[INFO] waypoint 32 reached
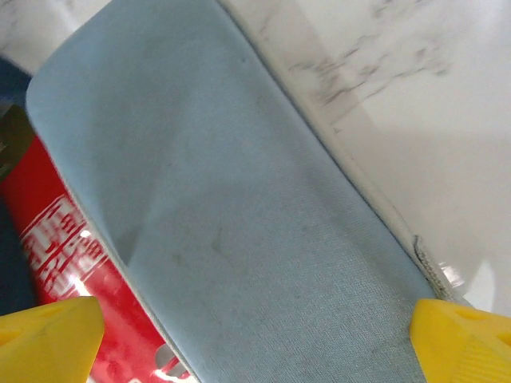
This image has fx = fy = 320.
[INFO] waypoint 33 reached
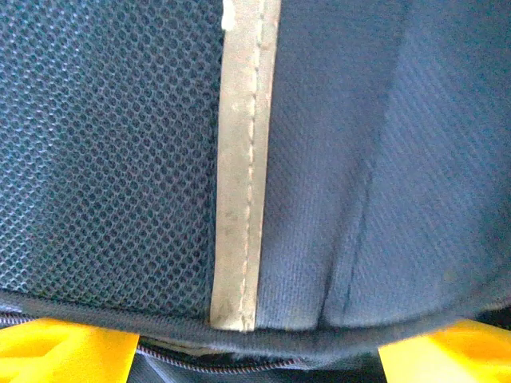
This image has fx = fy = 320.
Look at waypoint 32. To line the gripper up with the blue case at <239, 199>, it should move 1 cm to the left and 3 cm up.
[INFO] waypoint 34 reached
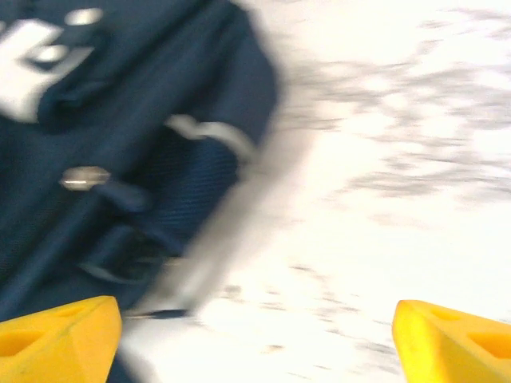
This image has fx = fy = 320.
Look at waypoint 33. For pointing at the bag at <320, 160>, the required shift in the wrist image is up.
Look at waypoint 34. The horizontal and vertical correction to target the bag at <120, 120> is 8 cm to the left and 3 cm up.
